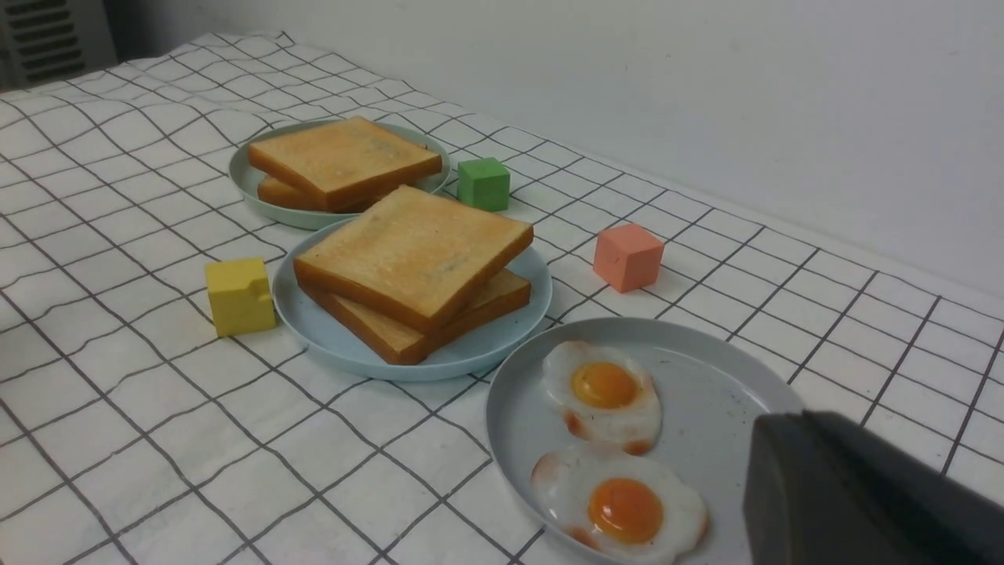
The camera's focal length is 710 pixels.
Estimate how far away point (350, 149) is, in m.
0.605
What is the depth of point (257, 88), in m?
0.788
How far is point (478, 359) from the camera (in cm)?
42.4
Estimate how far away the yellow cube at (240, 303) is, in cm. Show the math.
True span ≈ 4.7 cm
Endpoints: (233, 260), (246, 333)
Span in pixels = √((246 − 233)² + (333 − 260)²) = 74 px
Distance from the camera = focal length × true span ÷ span in pixels = 710 × 4.7 ÷ 74 = 45.1 cm
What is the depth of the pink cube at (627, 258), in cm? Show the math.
True span ≈ 5.3 cm
Endpoints: (621, 292), (634, 224)
Span in pixels = √((634 − 621)² + (292 − 224)²) = 69 px
Distance from the camera = focal length × true span ÷ span in pixels = 710 × 5.3 ÷ 69 = 54.5 cm
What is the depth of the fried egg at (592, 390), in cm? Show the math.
True span ≈ 7.3 cm
Endpoints: (543, 375), (661, 413)
Span in pixels = √((661 − 543)² + (413 − 375)²) = 124 px
Distance from the camera = focal length × true span ÷ span in pixels = 710 × 7.3 ÷ 124 = 41.8 cm
